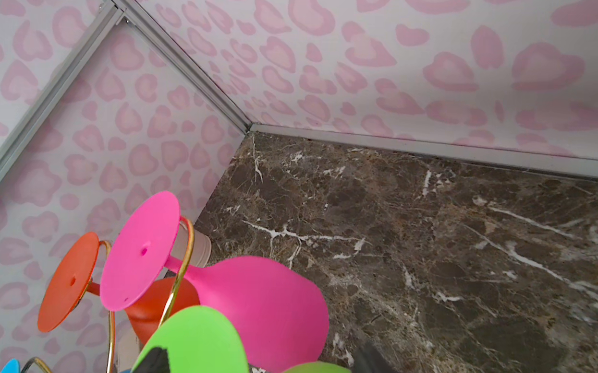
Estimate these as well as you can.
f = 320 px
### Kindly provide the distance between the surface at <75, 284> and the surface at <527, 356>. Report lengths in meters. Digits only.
0.422

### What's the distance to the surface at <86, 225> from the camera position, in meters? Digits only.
0.662

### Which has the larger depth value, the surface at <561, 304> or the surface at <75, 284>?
surface at <561, 304>

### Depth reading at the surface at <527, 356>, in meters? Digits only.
0.355

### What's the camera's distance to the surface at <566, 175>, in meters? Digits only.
0.420

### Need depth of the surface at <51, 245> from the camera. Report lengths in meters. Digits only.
0.621

